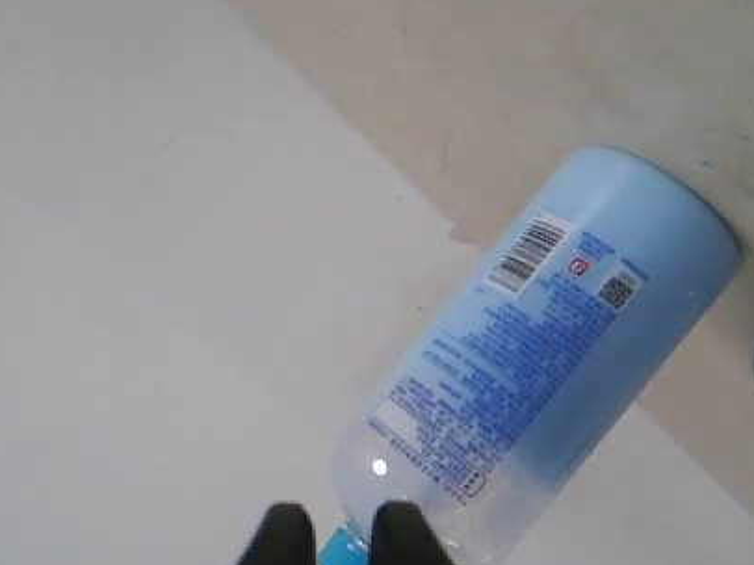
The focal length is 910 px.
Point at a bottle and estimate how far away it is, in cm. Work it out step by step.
Location: (613, 262)
Opposite edges: (418, 340), (577, 468)
Size in pixels = sqrt((577 - 418)**2 + (468 - 340)**2) = 204 px
Real size ~ 8.3 cm
Depth = focal length * real size / size in pixels = 910 * 8.3 / 204 = 37.0 cm
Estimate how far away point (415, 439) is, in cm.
36.0
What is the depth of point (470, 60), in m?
0.41
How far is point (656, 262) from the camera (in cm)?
36.1
